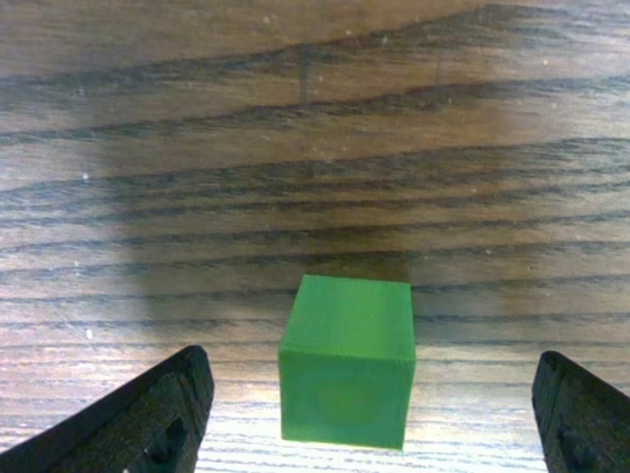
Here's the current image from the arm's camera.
Do the fingers need to come up or go down in the wrist cam's view to aim at the green cube?
Up.

